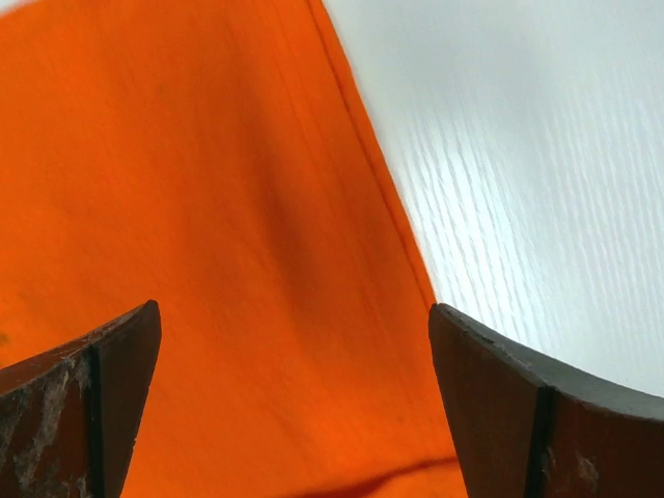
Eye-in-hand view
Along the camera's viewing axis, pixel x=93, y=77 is 189 millimetres out.
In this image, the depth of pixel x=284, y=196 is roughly 195 millimetres.
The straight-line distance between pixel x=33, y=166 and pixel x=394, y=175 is 163 millimetres.
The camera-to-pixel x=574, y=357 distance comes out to 204 millimetres.
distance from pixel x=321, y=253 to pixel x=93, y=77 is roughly 126 millimetres
